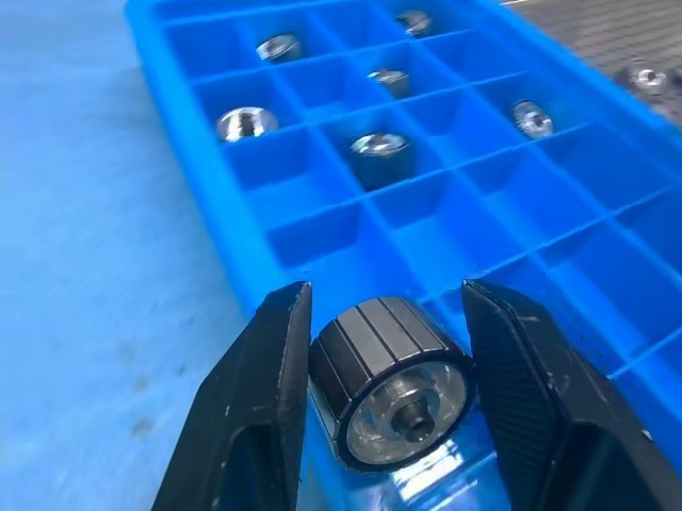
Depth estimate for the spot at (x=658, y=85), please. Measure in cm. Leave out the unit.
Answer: 30.7
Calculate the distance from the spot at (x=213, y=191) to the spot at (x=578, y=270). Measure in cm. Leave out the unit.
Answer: 18.1
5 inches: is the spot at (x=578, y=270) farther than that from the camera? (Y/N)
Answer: Y.
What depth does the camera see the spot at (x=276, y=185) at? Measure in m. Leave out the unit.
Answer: 0.225
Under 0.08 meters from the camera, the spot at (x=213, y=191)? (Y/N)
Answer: N.
